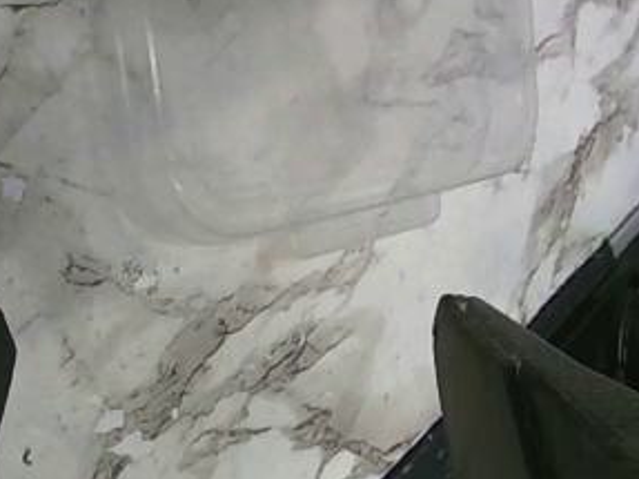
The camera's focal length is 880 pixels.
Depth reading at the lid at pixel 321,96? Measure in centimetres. 27.8
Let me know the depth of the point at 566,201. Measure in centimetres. 38.2
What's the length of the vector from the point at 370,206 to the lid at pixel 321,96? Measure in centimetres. 4.2
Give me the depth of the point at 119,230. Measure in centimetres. 23.0
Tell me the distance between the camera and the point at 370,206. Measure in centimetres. 29.7
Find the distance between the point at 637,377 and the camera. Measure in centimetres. 38.7
